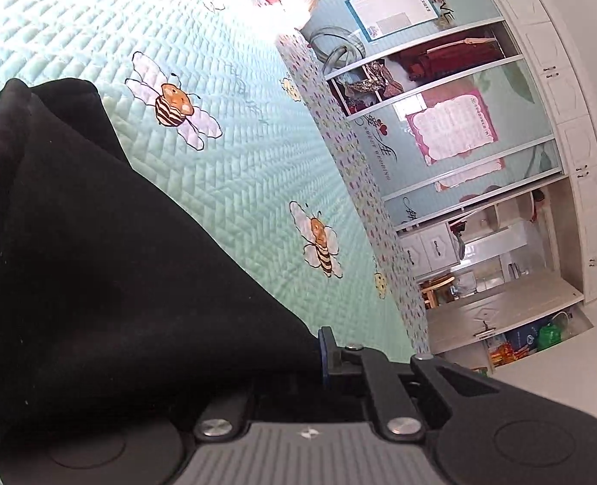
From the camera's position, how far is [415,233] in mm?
2409

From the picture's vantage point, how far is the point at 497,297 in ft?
9.194

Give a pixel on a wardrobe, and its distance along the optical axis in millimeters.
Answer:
(465, 136), 2075 millimeters

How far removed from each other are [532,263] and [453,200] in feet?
5.181

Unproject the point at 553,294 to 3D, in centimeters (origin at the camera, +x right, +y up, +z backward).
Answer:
(236.8, -45.6, -224.8)

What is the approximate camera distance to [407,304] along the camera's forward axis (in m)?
1.188

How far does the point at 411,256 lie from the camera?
8.129 ft

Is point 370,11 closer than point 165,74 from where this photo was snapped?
No

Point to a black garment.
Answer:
(98,273)

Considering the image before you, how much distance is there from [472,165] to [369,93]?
969 mm

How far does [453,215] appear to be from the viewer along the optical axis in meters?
2.305

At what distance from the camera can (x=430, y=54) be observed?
1999 mm

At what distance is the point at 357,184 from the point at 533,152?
188.8cm

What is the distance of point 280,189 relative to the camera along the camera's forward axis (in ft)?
1.560

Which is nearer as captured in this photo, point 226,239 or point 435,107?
point 226,239

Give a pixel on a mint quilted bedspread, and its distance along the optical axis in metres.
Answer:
[236,171], 0.375 metres

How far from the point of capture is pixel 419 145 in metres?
2.202

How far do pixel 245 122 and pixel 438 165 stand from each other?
2.134 meters

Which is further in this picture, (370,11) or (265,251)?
(370,11)

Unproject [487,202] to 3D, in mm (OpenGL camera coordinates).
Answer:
(1480, 332, -2187)
